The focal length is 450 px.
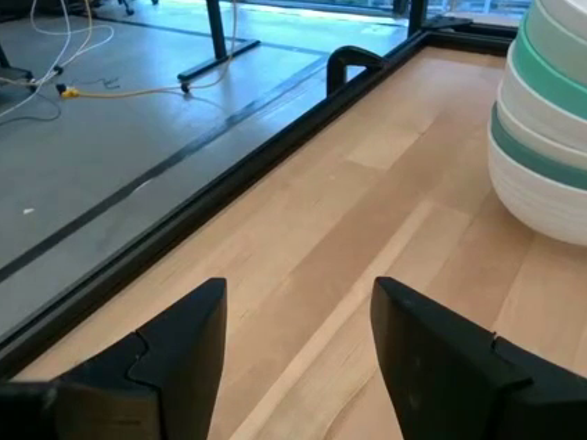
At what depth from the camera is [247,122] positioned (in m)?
2.480

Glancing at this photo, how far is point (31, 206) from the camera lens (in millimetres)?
1998

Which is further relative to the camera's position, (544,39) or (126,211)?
(126,211)

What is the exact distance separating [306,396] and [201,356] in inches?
8.34

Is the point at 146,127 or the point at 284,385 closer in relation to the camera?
the point at 284,385

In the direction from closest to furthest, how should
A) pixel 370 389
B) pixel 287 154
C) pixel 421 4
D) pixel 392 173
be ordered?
pixel 370 389
pixel 392 173
pixel 287 154
pixel 421 4

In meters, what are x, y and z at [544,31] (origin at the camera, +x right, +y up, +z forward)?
(0.148, 0.112, 0.274)

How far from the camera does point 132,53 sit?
3484 millimetres

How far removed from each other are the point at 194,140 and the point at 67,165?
2.224ft

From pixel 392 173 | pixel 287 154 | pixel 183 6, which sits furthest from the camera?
pixel 183 6

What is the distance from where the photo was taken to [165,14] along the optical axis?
4.241 metres

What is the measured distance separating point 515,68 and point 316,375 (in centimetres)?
24.1

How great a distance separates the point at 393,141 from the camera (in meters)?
0.489

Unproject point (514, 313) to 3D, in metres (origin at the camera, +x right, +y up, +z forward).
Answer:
(0.147, -0.063, 0.310)

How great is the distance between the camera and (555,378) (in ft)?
0.208

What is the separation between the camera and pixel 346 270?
1.138ft

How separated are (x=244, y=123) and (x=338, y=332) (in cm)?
226.9

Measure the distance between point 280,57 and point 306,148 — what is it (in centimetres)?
293.1

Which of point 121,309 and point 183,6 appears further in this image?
point 183,6

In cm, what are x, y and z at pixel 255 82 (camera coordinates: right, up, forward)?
(-25.2, 89.3, 289.2)

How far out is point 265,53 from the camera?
3275 mm

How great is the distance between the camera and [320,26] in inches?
143.56

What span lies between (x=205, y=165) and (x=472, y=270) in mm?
1932
